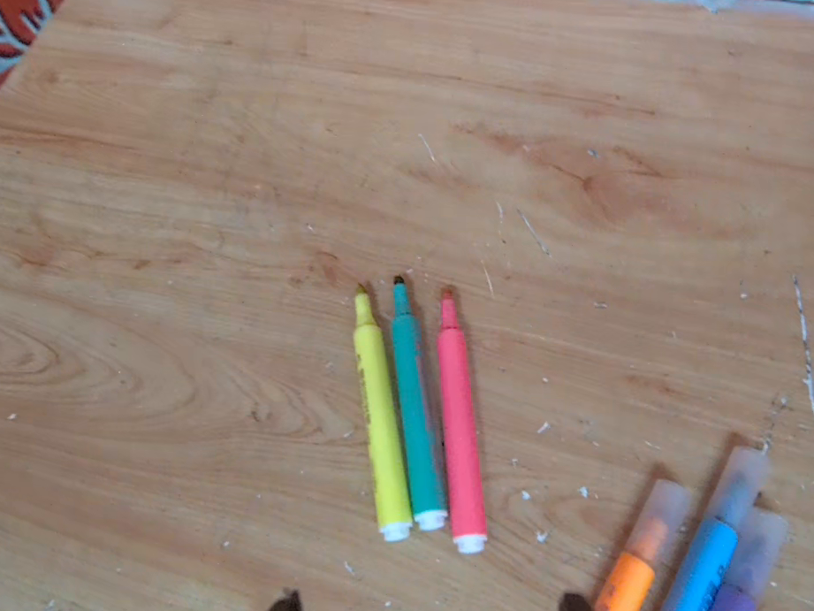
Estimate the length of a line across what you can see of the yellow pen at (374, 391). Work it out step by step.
True span ≈ 12.1 cm
Edges: (358, 288), (398, 539)
Span in the image = √((398 − 358)² + (539 − 288)²) = 254 px
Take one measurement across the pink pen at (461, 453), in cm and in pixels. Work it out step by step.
True span ≈ 12.1 cm
Edges: (447, 292), (471, 553)
Span in the image = √((471 − 447)² + (553 − 292)²) = 262 px
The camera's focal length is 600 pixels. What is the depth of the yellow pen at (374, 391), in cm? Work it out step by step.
Depth = focal length × true span / span in the image = 600 × 12.1 / 254 = 28.6 cm
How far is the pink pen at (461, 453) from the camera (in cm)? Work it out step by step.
Depth = focal length × true span / span in the image = 600 × 12.1 / 262 = 27.7 cm
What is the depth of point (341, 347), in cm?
32.2
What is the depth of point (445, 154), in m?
0.372
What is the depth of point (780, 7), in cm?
40.9
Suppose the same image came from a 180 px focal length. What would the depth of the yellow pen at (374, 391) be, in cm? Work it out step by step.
Depth = focal length × true span / span in the image = 180 × 12.1 / 254 = 8.6 cm
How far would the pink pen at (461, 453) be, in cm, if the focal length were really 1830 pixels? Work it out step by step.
Depth = focal length × true span / span in the image = 1830 × 12.1 / 262 = 84.5 cm
